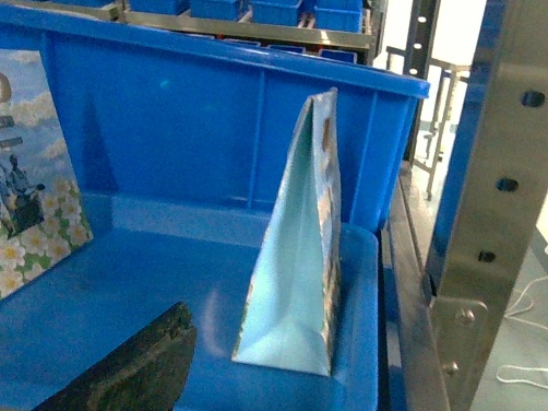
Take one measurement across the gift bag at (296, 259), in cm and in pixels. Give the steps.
Real size: about 16.0 cm
Endpoints: (280, 368), (323, 92)
Size in pixels = sqrt((323 - 280)^2 + (368 - 92)^2) = 279 px
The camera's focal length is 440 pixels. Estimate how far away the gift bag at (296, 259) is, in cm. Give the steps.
Depth = focal length * real size / size in pixels = 440 * 16.0 / 279 = 25.2 cm
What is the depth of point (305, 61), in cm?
36.7
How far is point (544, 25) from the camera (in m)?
0.213
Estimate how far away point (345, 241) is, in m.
0.393
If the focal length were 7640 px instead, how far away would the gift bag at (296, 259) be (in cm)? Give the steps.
Depth = focal length * real size / size in pixels = 7640 * 16.0 / 279 = 438.1 cm
